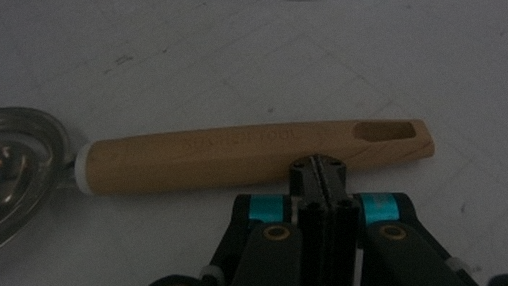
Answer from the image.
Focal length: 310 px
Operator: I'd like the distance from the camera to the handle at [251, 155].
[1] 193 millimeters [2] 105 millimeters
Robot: [2] 105 millimeters
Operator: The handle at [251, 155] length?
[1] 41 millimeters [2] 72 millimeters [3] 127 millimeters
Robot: [3] 127 millimeters
